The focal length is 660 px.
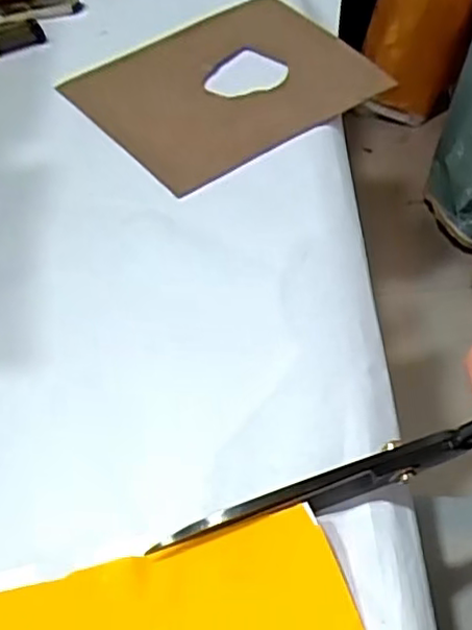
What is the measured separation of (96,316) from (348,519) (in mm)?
181

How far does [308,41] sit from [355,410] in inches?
12.71

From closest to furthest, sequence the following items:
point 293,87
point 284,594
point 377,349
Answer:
point 284,594
point 377,349
point 293,87

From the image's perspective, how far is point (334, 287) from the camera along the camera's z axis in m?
0.401

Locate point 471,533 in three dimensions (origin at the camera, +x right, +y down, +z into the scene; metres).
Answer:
(0.159, 0.145, 0.409)

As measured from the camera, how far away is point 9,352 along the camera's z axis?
1.231ft

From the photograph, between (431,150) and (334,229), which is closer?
(334,229)

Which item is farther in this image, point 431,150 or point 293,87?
point 431,150

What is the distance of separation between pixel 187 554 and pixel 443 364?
105.2 centimetres

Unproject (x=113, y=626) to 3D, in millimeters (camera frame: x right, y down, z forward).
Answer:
(-54, 133, 269)

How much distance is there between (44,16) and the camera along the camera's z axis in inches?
23.52

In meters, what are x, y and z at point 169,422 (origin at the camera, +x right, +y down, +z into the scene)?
(-0.033, 0.056, 0.338)

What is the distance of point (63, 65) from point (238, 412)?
1.110ft

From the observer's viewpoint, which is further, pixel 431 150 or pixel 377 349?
pixel 431 150

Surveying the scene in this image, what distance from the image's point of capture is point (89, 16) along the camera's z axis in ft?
1.978

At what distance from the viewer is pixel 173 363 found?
36.0cm

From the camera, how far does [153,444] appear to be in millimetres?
334

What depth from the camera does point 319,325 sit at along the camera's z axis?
1.234 feet

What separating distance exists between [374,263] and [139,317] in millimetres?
1330

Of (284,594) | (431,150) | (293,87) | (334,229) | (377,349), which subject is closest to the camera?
(284,594)

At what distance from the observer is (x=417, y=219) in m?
1.615

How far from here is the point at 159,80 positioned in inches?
20.96

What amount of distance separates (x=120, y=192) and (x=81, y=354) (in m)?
0.136
